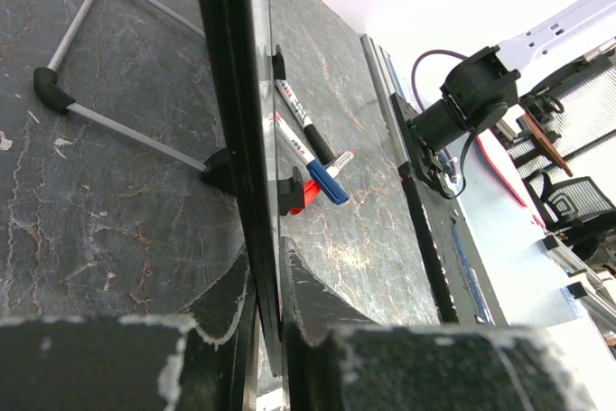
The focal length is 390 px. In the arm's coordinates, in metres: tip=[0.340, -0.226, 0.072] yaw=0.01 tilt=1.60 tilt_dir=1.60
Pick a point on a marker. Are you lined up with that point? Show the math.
Marker: pixel (310, 128)
Spot straight below the gripper: (188, 309)
Error right in the image ≈ 0.093 m
Error up in the image ≈ 0.205 m
Image right, in the arm's axes = (cos(yaw), sin(yaw)) = (cos(0.01), sin(0.01)) = (1.000, 0.010)
Image up, in the arm's axes = (-sin(yaw), cos(yaw)) = (-0.010, 1.000)
Move = error right * image right + error up * image up = 0.093 * (1.000, 0.010) + 0.205 * (-0.010, 1.000) = (0.091, 0.206) m
Target = tip + move = (0.340, -0.226) + (0.091, 0.206) = (0.431, -0.020) m
Length of the move = sqrt(0.091^2 + 0.206^2) = 0.225 m
Lined up (within 0.02 m)? 0.225 >= 0.02, so no
